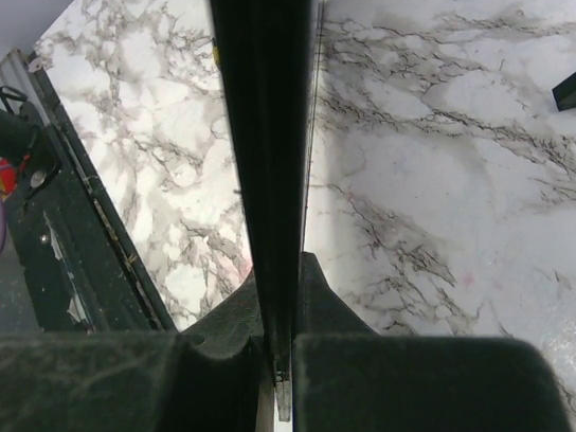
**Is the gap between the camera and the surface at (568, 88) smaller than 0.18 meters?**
No

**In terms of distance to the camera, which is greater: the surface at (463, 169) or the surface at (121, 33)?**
It's the surface at (121, 33).

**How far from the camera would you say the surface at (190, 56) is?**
Its depth is about 0.529 meters.

